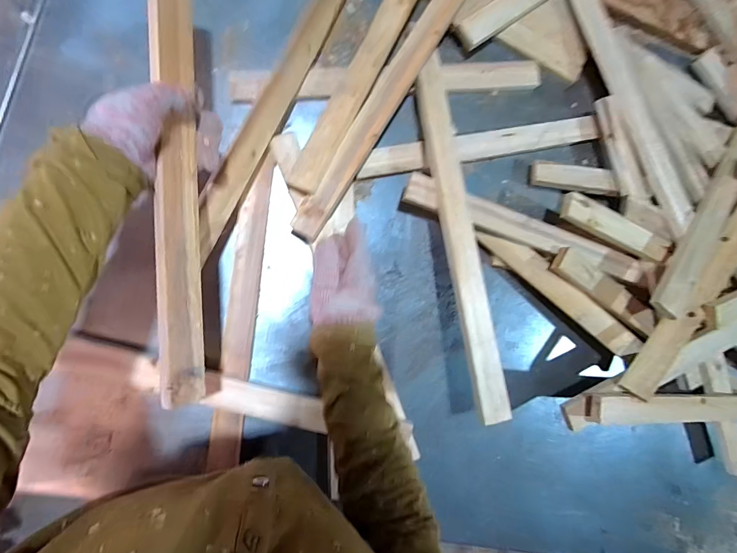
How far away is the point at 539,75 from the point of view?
596 mm

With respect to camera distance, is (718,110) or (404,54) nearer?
(404,54)

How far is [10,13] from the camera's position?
45.5 centimetres

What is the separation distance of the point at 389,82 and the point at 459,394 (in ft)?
1.580

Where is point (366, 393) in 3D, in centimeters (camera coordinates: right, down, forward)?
(-0.2, 11.7, 35.3)

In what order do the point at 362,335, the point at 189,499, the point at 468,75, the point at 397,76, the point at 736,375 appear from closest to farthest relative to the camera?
the point at 189,499 → the point at 362,335 → the point at 397,76 → the point at 468,75 → the point at 736,375

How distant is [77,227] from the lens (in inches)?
11.37

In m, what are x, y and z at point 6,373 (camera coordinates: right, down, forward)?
(-0.252, 0.067, 0.247)

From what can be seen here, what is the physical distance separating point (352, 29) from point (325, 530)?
2.058 feet

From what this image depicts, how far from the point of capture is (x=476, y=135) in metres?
0.586

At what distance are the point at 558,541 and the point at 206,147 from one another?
77.8cm

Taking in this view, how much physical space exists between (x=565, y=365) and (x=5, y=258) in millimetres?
718

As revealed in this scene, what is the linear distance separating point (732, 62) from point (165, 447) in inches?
45.14

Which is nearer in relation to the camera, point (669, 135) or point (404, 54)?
point (404, 54)

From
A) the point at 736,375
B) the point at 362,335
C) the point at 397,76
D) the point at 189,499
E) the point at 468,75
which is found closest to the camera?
the point at 189,499

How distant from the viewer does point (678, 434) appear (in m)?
0.643

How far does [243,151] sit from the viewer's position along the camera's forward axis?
1.497 ft

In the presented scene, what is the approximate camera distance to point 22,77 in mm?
459

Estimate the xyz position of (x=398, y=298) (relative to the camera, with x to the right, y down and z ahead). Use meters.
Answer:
(0.047, 0.034, 0.554)

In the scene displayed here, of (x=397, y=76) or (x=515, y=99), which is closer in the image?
(x=397, y=76)

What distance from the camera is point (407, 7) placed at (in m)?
0.513

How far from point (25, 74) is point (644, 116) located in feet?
2.972

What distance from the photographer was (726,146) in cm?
61.4
